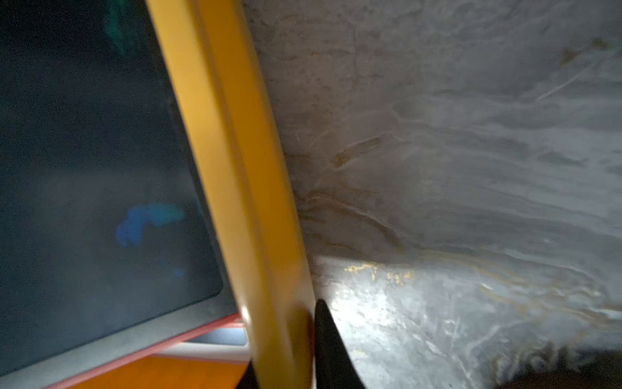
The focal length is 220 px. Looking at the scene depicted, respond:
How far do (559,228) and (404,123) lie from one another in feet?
0.230

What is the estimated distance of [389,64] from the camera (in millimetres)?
92

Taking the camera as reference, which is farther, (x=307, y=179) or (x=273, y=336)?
(x=307, y=179)

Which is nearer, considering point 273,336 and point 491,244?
point 273,336

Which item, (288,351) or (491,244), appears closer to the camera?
(288,351)

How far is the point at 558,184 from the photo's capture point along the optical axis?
3.24 inches

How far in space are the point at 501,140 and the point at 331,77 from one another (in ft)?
0.239

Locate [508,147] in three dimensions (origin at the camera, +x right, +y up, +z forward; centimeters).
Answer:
(8.1, 1.6, 8.5)

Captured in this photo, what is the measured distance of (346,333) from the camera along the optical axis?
0.119 meters

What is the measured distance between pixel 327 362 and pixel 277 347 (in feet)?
0.053

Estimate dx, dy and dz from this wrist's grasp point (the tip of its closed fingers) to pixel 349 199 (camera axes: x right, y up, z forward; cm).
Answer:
(2.2, 4.7, 1.2)

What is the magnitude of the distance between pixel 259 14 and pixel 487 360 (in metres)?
0.185

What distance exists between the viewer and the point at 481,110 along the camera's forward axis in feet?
0.281

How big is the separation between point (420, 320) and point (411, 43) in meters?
0.117

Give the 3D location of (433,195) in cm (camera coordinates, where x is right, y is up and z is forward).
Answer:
(5.8, -0.2, 9.6)

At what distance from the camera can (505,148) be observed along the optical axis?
0.085 m

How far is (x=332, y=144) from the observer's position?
10.5 centimetres

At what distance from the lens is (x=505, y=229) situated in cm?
9.0

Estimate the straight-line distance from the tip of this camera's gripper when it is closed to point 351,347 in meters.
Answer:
0.047

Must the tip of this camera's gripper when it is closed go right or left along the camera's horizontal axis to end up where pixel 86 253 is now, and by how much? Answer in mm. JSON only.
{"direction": "left", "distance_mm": 77}

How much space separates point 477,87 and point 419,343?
11.2 centimetres

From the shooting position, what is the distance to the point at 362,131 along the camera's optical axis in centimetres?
10.0

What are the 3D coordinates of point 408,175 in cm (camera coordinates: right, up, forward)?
(4.7, 0.7, 9.7)

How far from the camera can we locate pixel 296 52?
0.338 ft

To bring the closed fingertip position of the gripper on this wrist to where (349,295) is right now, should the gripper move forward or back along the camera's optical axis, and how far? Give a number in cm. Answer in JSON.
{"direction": "forward", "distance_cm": 2.0}
